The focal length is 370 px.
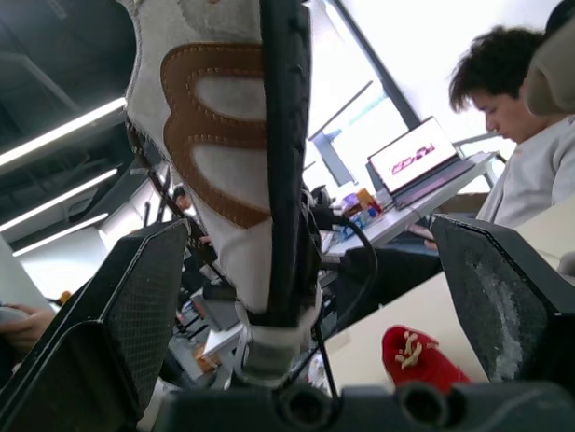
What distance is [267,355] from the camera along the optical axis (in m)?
0.299

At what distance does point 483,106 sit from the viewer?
89.5 centimetres

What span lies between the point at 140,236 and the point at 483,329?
3.09 inches

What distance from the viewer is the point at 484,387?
51 millimetres

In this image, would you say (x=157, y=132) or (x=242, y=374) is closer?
(x=157, y=132)

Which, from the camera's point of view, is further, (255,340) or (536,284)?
(255,340)

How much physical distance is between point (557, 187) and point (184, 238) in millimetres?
888

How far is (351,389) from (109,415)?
0.045 metres

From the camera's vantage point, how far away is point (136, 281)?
7.2cm

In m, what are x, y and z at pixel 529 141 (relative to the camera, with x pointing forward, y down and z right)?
(0.848, -0.175, 0.570)

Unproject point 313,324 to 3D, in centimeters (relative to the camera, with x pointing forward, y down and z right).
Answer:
(30.1, 8.9, 2.2)

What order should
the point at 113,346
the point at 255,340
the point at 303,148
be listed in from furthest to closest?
1. the point at 255,340
2. the point at 303,148
3. the point at 113,346

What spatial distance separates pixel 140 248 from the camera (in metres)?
0.077

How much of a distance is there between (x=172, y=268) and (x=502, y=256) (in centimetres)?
7.5

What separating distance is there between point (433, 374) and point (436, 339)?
0.127 meters

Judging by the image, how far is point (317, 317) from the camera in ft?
0.951

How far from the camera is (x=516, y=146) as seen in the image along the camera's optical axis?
88.0 centimetres

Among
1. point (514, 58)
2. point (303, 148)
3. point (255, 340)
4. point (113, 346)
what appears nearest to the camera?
point (113, 346)

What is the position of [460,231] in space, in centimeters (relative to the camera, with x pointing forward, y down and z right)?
(8.9, 0.4, 4.2)

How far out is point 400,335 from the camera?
18.75 inches

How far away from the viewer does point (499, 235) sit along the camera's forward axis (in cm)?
7.8

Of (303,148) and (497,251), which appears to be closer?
(497,251)
